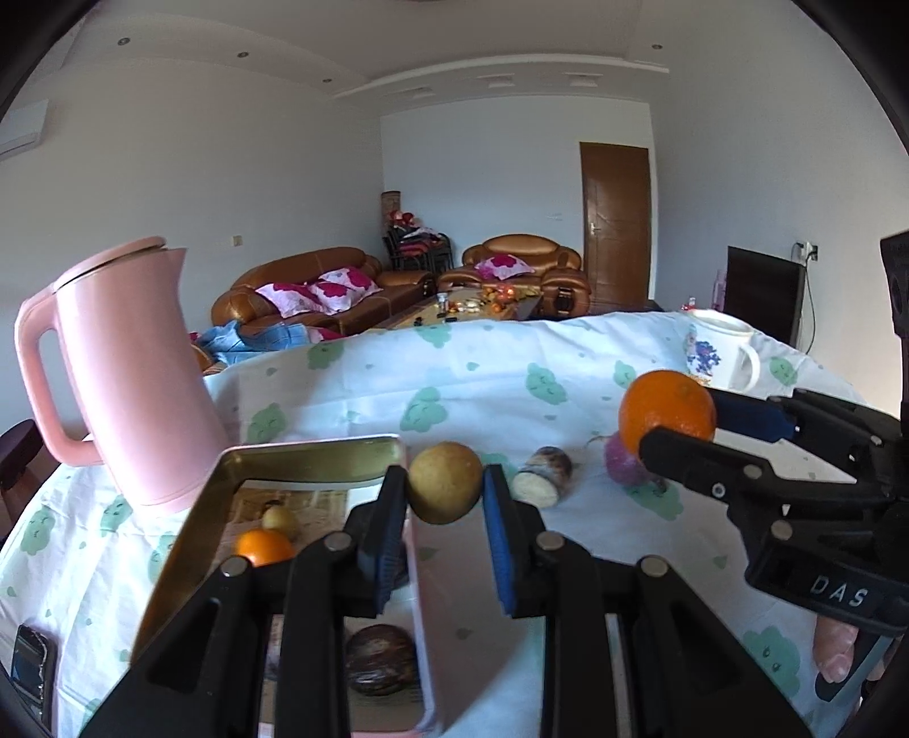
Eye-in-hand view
### Dragging a cursor across the photo from the right edge to the left edge, which would it pass first, the small brown-green round fruit at (446, 472) or the pink kettle?
the small brown-green round fruit

### If the pink kettle were packed so it is in the same image column as the small brown-green round fruit at (446, 472), would that mean pushing it left?
no

### Advising a photographer using on-camera flash on two matching objects: which risks being underexposed, the pink kettle or the small brown-green round fruit at (446, 472)?
the pink kettle

### At a constant speed, which of the small brown-green round fruit at (446, 472) or the pink kettle would the camera reach later if heading straight for it?
the pink kettle

